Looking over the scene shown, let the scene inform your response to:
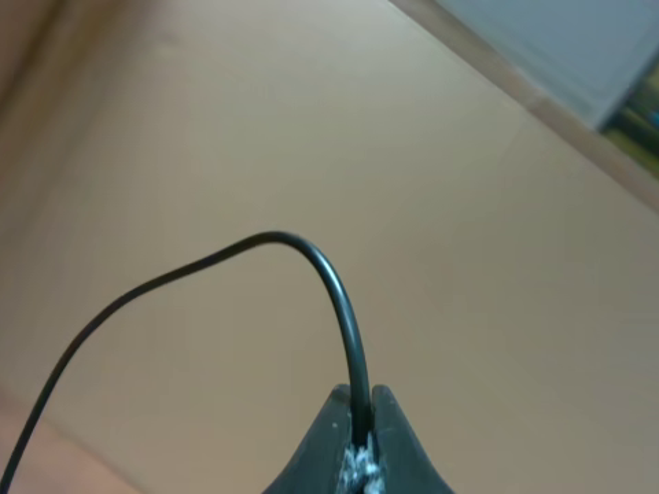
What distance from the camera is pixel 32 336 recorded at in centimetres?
67.3

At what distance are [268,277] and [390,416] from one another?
55.7 centimetres

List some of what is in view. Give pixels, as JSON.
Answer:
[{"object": "thin black cable", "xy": [324, 275]}]

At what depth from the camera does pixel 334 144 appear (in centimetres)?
59.6

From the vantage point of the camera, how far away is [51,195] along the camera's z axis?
2.111 ft

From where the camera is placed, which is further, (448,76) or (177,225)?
(177,225)

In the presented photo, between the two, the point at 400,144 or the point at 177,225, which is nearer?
the point at 400,144

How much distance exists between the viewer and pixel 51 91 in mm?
568

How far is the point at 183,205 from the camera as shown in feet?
2.069

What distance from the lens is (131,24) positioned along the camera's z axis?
593mm

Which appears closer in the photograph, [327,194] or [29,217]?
[327,194]

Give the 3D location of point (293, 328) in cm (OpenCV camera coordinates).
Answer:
(-4.9, 11.4, 62.5)

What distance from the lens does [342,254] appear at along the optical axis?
0.606 m

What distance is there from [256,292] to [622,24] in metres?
1.141

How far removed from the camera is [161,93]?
620 mm

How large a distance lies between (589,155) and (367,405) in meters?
0.593

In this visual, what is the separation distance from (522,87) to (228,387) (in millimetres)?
570

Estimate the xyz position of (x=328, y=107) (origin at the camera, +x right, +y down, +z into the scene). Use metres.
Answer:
(0.000, -0.185, 0.593)
